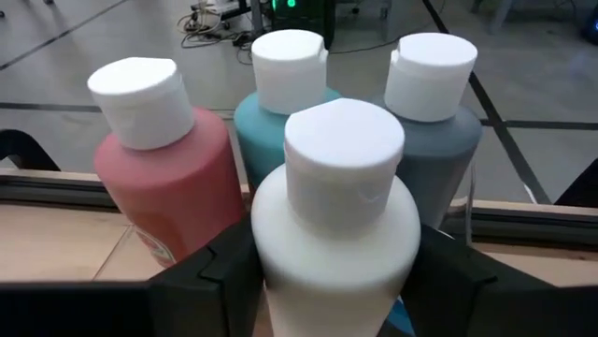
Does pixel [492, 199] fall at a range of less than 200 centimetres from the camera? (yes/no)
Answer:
yes
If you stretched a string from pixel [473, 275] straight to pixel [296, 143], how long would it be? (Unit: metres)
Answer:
That's roughly 0.046 metres.
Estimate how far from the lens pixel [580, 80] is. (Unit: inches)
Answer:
Roughly 85.9 inches.
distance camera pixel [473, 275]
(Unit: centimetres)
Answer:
It's 6.2 centimetres away.
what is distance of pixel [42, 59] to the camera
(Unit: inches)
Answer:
Somewhere near 103.0 inches.
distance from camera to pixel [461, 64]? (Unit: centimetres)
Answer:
Close to 9.5 centimetres.
